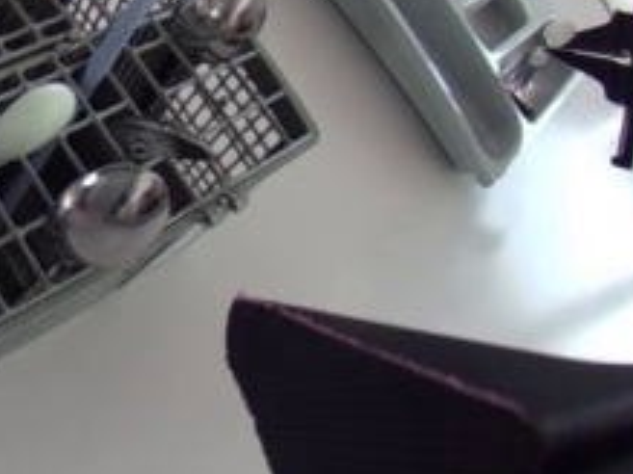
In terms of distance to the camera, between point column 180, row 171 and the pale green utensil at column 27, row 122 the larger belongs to point column 180, row 171.
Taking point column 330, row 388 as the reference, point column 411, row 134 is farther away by 0.39 metres.
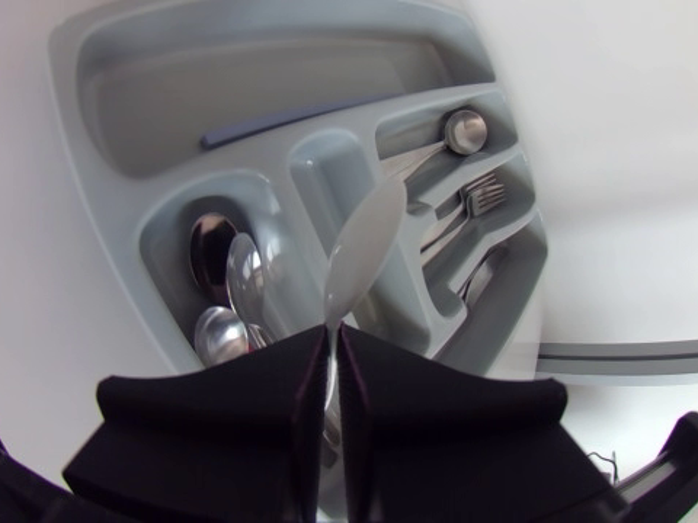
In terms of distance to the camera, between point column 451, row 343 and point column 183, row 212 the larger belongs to point column 451, row 343.
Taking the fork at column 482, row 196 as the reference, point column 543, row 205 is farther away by 0.27 metres.
